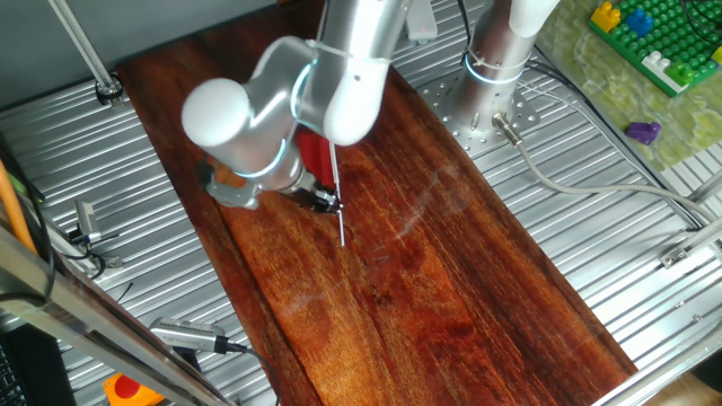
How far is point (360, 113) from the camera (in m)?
0.67
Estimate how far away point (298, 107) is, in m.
0.68
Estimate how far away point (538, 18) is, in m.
0.93
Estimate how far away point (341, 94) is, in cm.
64.5
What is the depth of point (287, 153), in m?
0.79
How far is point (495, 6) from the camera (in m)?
0.94
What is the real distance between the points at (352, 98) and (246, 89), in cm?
13.9
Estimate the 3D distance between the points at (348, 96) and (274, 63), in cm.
11.8
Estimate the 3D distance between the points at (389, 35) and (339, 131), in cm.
13.3
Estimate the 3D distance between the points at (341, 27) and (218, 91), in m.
0.17
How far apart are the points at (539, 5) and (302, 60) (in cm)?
46.5
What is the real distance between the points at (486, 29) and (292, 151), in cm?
46.5
